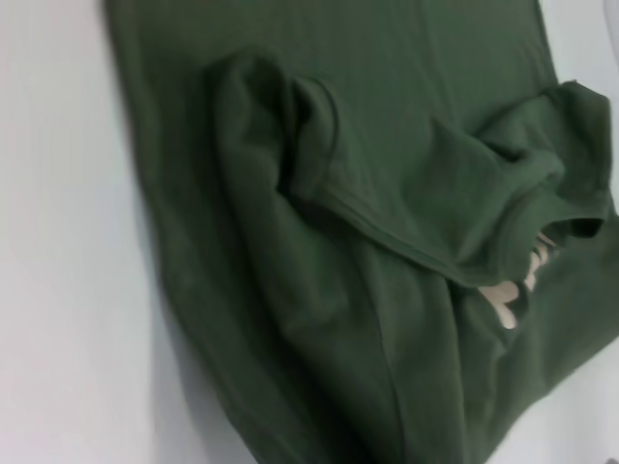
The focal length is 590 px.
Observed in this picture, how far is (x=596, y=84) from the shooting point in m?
0.77

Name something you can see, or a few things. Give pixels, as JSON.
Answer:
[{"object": "shirt", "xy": [368, 250]}]

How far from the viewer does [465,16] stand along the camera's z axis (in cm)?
46.2

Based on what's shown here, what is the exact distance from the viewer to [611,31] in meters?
0.87

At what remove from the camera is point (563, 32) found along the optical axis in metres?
0.69

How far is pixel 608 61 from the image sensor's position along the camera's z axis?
2.830ft

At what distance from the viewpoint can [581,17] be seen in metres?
0.78
